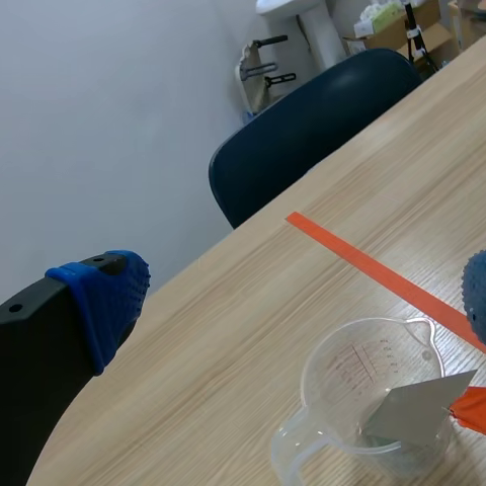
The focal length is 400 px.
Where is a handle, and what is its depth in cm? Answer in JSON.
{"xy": [299, 437], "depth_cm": 25.8}
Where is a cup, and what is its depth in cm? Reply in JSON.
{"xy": [376, 354], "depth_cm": 30.4}
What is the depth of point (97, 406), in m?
0.48
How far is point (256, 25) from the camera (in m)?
2.18
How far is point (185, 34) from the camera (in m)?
1.83
